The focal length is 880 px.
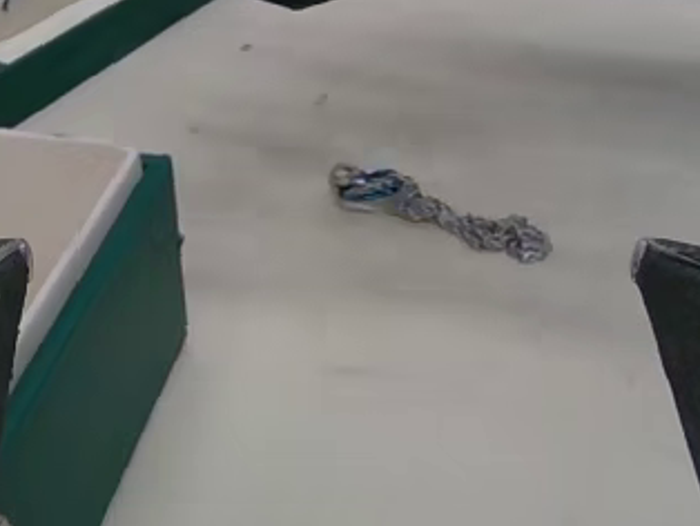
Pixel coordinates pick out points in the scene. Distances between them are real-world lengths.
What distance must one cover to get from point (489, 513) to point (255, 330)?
76 millimetres

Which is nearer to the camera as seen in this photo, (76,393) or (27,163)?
(76,393)

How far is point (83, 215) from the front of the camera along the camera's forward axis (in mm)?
203

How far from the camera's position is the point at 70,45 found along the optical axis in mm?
324

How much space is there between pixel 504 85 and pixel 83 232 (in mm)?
211

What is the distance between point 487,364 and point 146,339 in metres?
0.086

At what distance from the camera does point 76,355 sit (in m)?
0.159

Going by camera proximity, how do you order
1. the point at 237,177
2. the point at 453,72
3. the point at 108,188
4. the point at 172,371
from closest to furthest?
the point at 108,188 → the point at 172,371 → the point at 237,177 → the point at 453,72

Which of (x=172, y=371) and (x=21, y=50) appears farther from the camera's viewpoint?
(x=21, y=50)

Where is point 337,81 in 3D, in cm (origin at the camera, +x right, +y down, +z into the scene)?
(-0.5, -7.0, 33.8)

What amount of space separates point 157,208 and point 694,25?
284mm

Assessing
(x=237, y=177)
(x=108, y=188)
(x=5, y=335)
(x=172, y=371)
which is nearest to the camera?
(x=5, y=335)

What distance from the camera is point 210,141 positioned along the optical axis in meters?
0.304

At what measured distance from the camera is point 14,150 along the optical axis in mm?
194

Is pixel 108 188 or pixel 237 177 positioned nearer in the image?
pixel 108 188

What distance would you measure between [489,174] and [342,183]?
50 mm

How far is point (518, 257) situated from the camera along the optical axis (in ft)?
0.853

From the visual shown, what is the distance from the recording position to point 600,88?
1.112ft

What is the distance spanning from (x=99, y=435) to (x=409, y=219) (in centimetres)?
12.7

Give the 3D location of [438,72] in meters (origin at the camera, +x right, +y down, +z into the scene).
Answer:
(0.034, -0.075, 0.345)

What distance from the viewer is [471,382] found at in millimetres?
224

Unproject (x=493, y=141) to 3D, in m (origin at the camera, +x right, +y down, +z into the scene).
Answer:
(0.049, -0.042, 0.308)

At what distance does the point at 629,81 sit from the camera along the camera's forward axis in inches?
13.49
